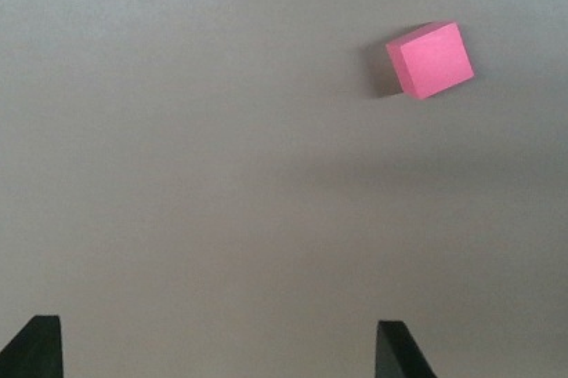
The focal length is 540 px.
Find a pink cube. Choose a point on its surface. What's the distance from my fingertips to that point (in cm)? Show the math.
Where the fingertips would meet: at (219, 350), depth ≈ 16.4 cm
Pink cube: at (431, 62), depth ≈ 53.3 cm
Ahead = object depth - fingertip depth = 53.3 - 16.4 = 36.9 cm
Right of the fingertips ≈ 18.9 cm
Down from the fingertips ≈ -14.7 cm
Total distance = √(ahead² + right² + down²) = √(36.9² + 18.9² + (-14.7)²) = 44.0 cm
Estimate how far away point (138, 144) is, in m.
0.618
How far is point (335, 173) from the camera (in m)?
0.623
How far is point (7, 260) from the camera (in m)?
0.654
